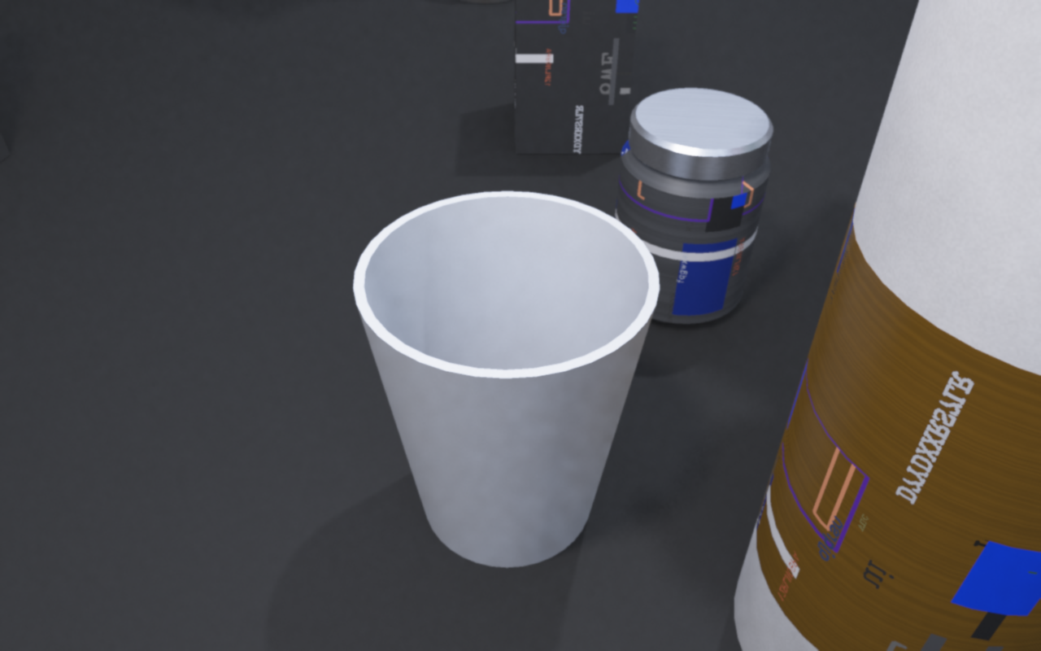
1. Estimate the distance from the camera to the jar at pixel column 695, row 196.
about 34.8 centimetres
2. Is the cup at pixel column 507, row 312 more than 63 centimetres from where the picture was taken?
no
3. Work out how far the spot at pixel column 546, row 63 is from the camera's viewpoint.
about 48.5 centimetres
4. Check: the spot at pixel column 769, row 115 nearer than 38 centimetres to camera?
no
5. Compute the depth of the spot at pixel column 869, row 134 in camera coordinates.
about 54.6 centimetres
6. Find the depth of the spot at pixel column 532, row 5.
about 46.3 centimetres
